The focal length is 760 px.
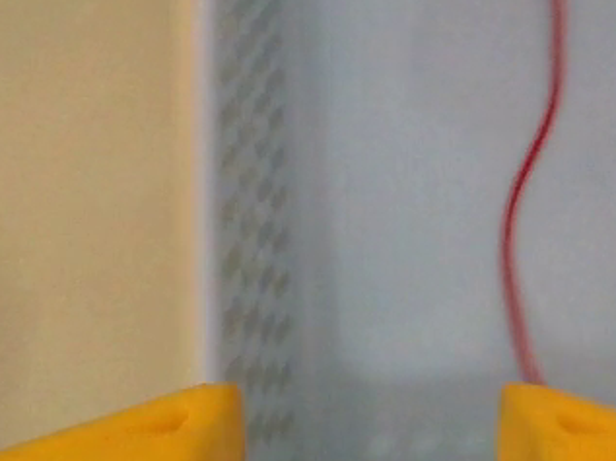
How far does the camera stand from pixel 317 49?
299 mm

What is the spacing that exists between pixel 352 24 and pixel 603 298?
141 millimetres

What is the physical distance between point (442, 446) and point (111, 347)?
124 millimetres

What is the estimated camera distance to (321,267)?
0.923 ft

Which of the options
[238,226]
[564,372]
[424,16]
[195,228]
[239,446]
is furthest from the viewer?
[424,16]

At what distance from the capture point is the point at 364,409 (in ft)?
0.88

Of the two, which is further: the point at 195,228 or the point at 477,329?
the point at 477,329

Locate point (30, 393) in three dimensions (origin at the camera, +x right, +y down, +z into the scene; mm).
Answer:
(-101, 58, 294)

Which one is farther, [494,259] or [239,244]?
[494,259]

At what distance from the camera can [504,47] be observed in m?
0.28

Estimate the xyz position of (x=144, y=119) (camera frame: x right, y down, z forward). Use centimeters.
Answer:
(-6.5, -4.5, 30.7)

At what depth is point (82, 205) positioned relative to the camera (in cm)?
30.5

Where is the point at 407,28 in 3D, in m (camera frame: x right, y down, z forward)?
(0.039, -0.080, 0.292)

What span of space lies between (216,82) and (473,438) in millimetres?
144

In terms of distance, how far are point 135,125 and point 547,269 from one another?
0.17 metres

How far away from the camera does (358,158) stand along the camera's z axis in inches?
11.27

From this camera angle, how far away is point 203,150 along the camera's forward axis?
8.34 inches

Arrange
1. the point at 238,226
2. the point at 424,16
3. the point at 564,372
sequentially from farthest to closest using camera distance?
the point at 424,16 → the point at 564,372 → the point at 238,226

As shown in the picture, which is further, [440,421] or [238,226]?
[440,421]

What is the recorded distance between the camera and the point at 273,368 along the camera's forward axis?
245 millimetres

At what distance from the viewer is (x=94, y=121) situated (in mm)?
312

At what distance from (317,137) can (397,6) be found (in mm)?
62

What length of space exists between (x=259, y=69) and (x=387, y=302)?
3.69 inches
